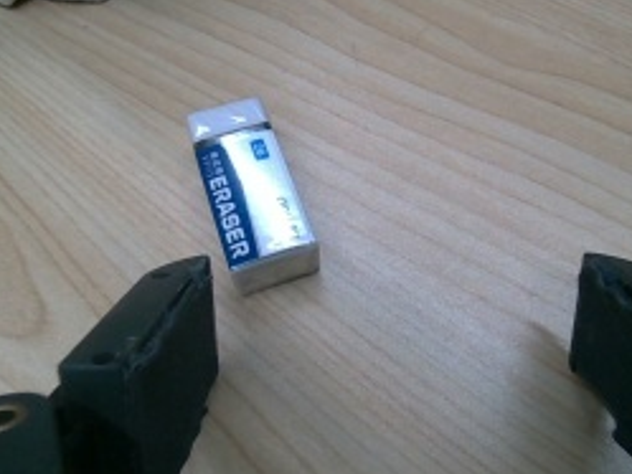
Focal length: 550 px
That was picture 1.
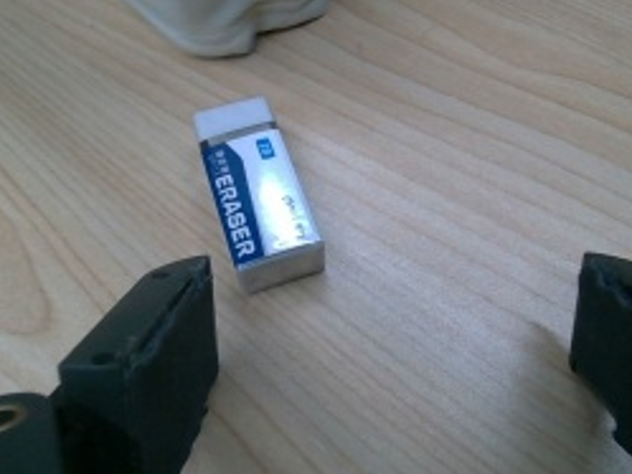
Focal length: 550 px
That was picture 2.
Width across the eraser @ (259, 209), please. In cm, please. 1.7 cm
